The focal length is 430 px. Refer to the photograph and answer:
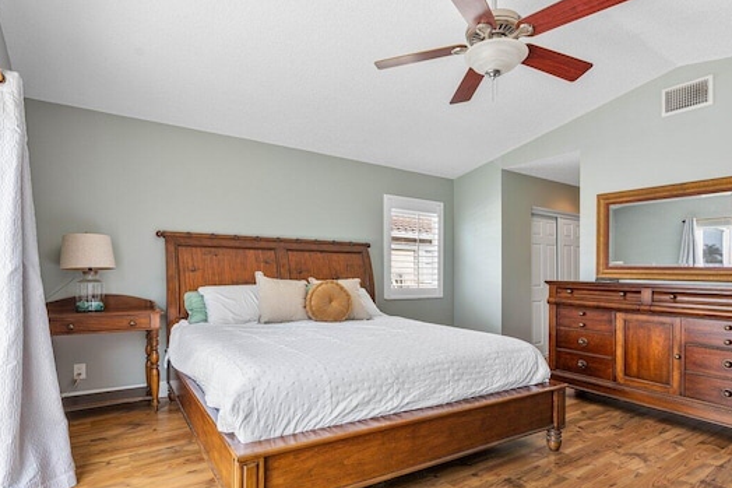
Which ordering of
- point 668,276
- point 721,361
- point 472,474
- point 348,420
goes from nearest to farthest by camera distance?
point 348,420
point 472,474
point 721,361
point 668,276

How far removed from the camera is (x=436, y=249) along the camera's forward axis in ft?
18.1

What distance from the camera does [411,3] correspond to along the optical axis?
109 inches

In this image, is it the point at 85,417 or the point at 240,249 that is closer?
the point at 85,417

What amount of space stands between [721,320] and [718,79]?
1923mm

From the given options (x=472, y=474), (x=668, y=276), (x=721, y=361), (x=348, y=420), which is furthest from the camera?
(x=668, y=276)

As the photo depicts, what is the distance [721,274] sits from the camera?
3428 millimetres

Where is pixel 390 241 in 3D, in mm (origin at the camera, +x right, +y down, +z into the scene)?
(282, -26, 5111)

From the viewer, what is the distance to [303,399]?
189cm

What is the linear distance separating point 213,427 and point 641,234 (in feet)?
12.6

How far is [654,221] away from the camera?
12.6ft

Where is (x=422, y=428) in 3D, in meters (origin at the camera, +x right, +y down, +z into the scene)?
(0.29, 0.95, 2.17)

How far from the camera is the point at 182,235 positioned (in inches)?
150

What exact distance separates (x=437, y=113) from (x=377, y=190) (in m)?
1.26

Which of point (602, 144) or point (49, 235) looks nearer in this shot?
point (49, 235)

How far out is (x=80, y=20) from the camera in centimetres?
266

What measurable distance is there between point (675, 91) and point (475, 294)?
2.77 metres

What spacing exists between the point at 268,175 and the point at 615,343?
11.3ft

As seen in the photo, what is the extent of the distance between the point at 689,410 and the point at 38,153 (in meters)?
5.25

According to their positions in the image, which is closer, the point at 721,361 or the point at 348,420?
the point at 348,420

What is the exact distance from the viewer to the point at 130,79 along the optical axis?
323cm

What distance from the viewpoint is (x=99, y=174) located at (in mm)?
3549

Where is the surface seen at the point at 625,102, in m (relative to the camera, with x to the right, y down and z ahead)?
(2.36, -1.28, 4.10)
